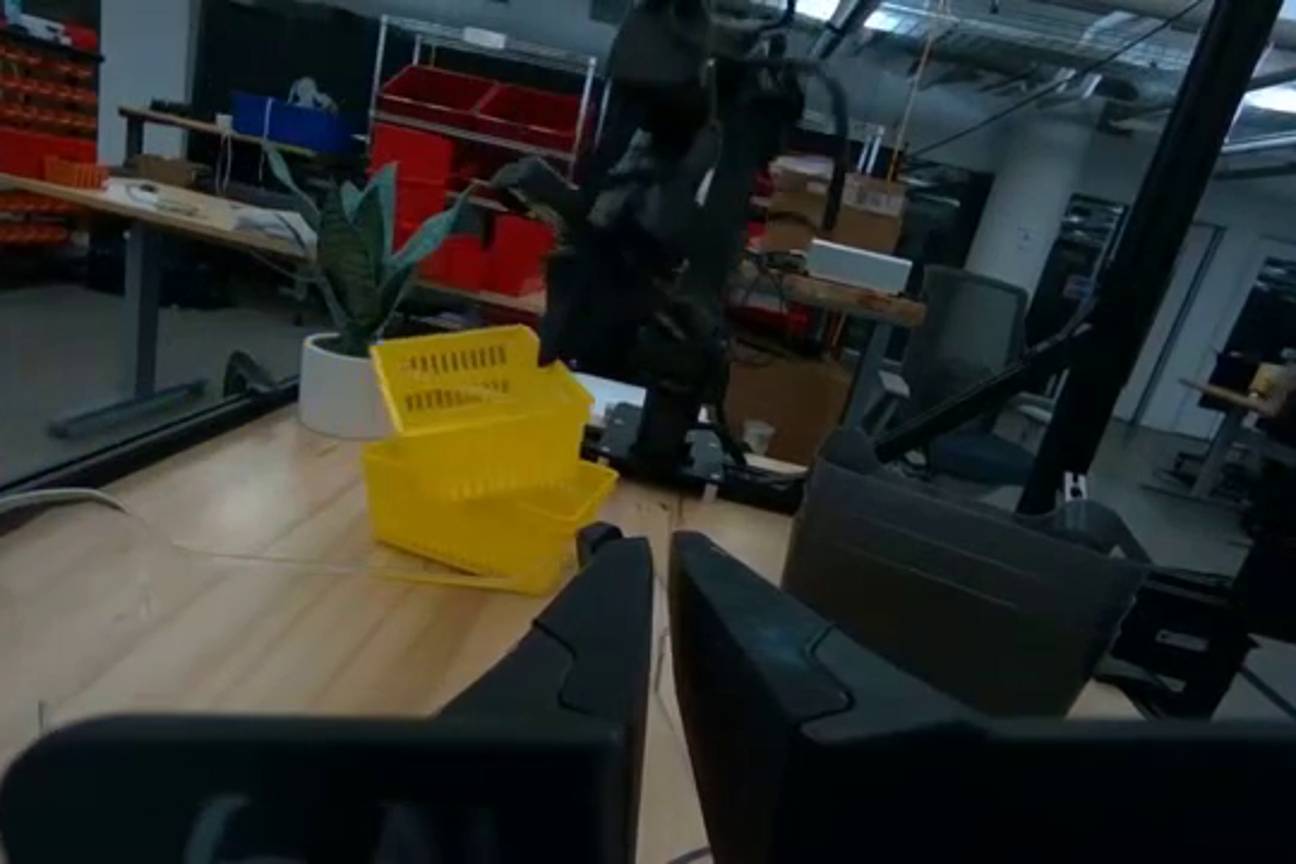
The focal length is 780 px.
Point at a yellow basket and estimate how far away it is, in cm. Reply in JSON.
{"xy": [502, 538], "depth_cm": 49.3}
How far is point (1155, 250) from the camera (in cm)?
61.8
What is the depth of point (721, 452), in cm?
80.1
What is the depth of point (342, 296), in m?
0.702
